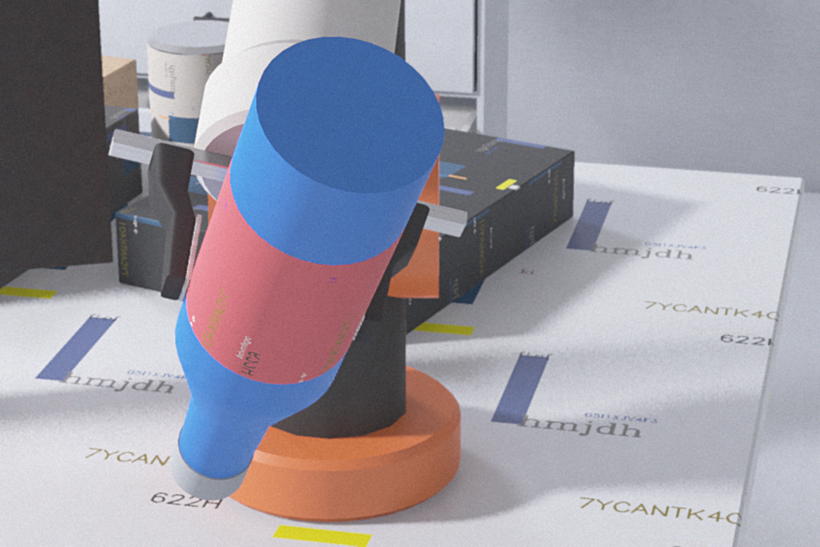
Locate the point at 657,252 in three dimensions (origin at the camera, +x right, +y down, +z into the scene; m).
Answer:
(0.163, -0.014, 1.503)

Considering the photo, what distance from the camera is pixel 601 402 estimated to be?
4.235 ft

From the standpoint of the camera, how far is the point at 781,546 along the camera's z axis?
121.16 inches

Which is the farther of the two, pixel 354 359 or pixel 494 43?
pixel 494 43

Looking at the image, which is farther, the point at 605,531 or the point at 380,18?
the point at 605,531

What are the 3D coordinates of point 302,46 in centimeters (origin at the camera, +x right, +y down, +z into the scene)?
(-3.4, -7.1, 71.4)

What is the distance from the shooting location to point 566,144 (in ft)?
14.514

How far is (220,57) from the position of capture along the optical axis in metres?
1.562

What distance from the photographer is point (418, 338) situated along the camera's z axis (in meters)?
1.375

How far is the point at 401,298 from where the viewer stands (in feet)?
3.831

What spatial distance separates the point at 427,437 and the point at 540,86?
326.0 cm

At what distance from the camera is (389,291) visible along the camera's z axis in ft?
3.750

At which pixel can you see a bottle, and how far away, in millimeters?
(297, 245), 714 millimeters

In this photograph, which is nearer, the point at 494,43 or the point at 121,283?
the point at 121,283

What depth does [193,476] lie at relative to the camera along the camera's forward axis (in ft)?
2.855

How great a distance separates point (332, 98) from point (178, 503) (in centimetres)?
51.2

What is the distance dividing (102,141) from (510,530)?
31.6 centimetres

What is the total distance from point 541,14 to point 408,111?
12.015 ft
